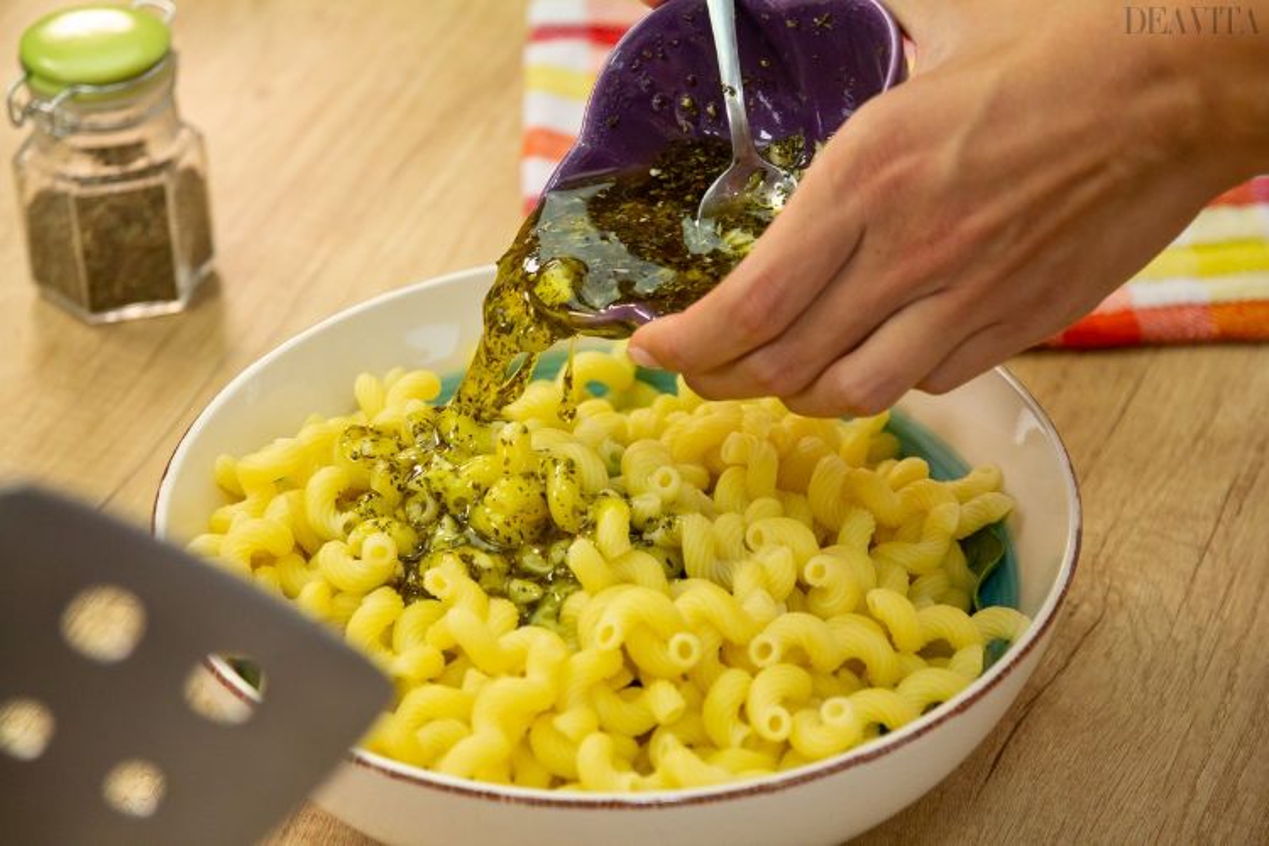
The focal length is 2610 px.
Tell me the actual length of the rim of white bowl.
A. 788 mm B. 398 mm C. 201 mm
C.
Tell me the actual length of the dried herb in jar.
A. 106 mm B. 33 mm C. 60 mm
C.
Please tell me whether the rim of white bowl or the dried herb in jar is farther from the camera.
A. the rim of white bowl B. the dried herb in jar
B.
